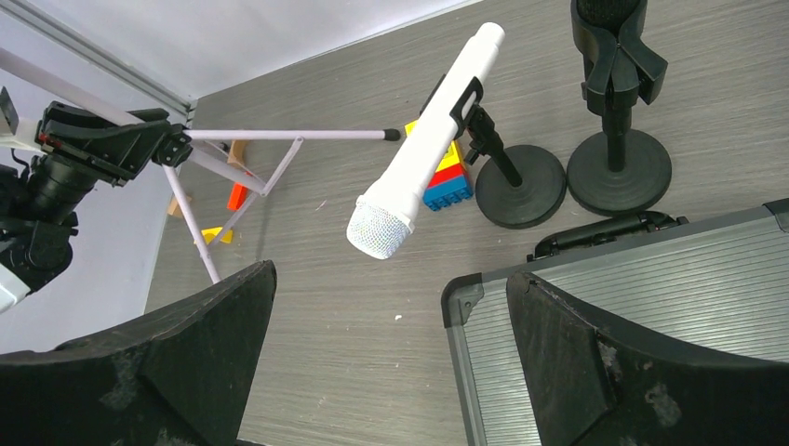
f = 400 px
Between the white microphone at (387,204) and the black round-based holder at (620,162), which sits closer to the tool tip? Answer in JSON. Answer: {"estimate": "white microphone"}
